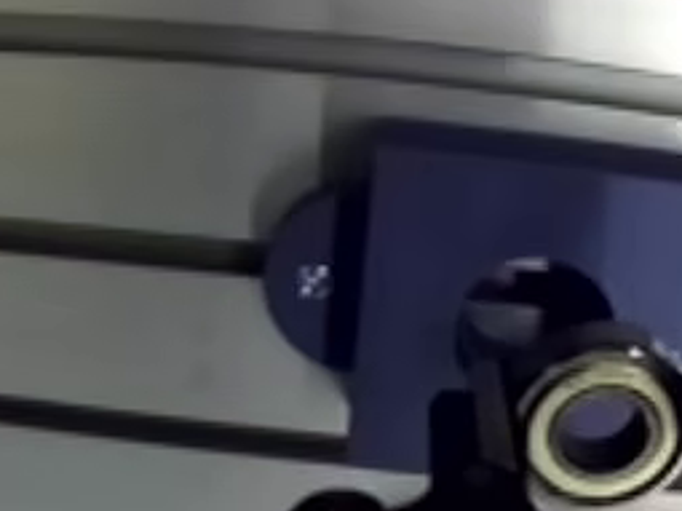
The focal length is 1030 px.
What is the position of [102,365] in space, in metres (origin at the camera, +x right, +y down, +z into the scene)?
(-0.060, 0.027, 0.254)

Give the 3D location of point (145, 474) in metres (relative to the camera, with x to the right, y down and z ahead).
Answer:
(-0.052, 0.058, 0.266)

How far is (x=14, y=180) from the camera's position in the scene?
0.778ft

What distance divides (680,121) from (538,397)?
0.085 meters

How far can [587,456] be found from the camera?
0.177m

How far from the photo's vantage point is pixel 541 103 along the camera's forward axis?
0.222 meters

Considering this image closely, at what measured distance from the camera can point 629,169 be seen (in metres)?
0.206

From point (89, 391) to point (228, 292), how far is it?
0.156 ft

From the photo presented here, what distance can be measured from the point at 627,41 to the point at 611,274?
51 mm

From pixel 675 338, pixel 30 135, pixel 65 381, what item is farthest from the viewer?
pixel 65 381

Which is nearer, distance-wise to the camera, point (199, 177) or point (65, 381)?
point (199, 177)

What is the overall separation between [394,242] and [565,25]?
0.060 metres

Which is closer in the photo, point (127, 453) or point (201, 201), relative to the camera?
point (201, 201)

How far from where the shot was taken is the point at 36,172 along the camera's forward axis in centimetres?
23.6

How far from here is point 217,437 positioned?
26.4cm

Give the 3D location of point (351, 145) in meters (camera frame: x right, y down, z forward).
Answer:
(0.002, -0.024, 0.229)

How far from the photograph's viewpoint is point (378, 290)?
0.213m

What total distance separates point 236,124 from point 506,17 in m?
0.064

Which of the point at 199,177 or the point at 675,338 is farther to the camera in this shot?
the point at 199,177

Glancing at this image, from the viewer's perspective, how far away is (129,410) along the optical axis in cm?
26.4

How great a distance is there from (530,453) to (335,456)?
0.097m

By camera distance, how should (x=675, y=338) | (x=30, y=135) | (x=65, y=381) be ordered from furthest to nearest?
1. (x=65, y=381)
2. (x=30, y=135)
3. (x=675, y=338)

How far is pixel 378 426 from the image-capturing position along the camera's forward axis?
225 millimetres
